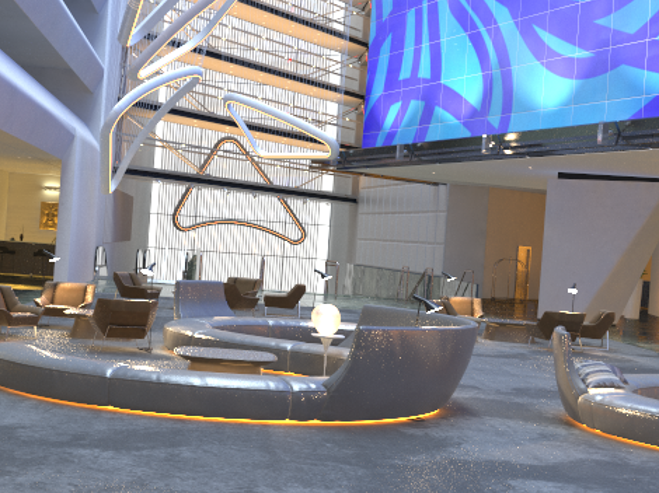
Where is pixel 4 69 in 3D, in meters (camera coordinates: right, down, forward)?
(-5.75, -3.15, 21.59)

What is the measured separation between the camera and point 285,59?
55.0 metres

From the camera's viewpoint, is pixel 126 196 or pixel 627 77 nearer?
pixel 627 77

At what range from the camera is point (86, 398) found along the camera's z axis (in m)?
11.9

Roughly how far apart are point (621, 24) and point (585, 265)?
293 inches

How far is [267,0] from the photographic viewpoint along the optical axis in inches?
2101

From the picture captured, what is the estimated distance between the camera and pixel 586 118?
101 ft

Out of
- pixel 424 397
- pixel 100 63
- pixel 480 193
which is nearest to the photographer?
pixel 424 397

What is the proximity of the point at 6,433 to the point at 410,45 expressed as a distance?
103ft

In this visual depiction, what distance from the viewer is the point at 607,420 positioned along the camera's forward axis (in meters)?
12.7

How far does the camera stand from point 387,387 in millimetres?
12308

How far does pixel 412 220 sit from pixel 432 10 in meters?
14.8

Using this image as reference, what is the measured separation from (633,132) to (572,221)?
8612 millimetres

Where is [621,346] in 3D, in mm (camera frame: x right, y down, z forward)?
(6044, 2082, 26553)

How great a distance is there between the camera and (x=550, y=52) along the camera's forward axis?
106ft

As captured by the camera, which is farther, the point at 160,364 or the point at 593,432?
the point at 160,364

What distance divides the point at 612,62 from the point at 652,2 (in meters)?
1.82

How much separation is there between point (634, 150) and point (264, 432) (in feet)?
62.2

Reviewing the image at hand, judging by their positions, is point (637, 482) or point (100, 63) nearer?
point (637, 482)

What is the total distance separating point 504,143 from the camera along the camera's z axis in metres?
31.2

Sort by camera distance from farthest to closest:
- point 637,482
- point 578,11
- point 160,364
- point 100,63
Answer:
point 100,63 > point 578,11 > point 160,364 > point 637,482

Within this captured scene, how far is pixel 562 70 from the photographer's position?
3180 centimetres

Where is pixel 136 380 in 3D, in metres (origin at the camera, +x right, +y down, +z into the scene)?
(-1.83, 1.28, 11.73)
